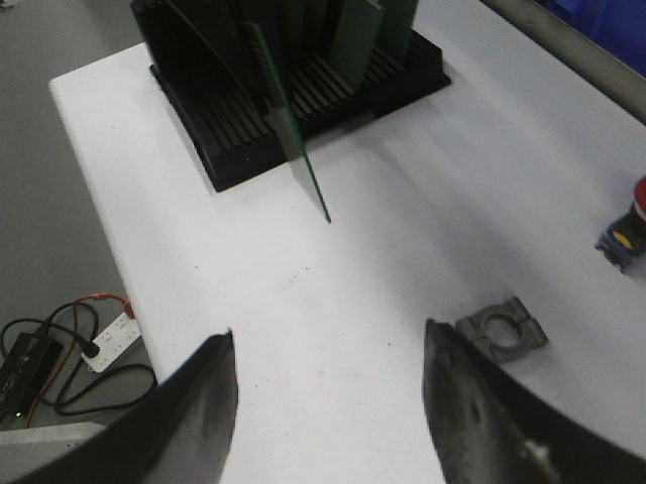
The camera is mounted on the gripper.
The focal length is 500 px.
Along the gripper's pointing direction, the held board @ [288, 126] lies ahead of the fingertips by 4.0 inches.
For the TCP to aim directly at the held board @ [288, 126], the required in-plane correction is 0.6 inches left and 1.6 inches up.
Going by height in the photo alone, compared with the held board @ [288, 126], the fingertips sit lower.
